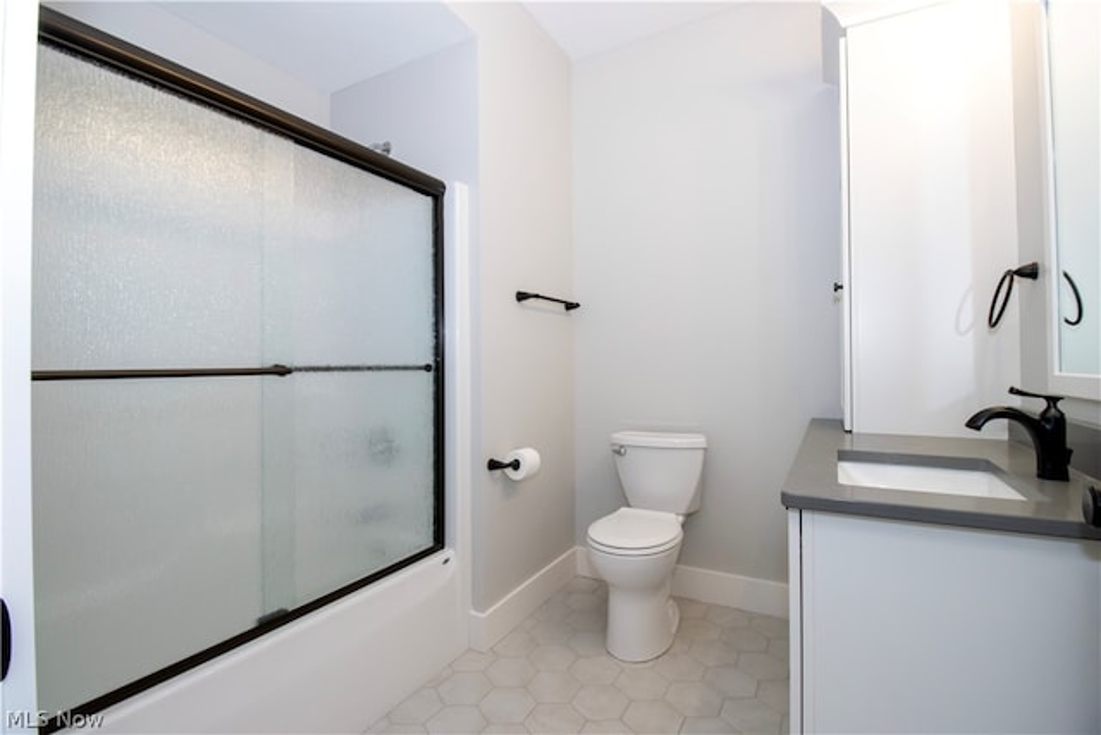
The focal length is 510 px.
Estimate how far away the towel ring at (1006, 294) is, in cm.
146.7
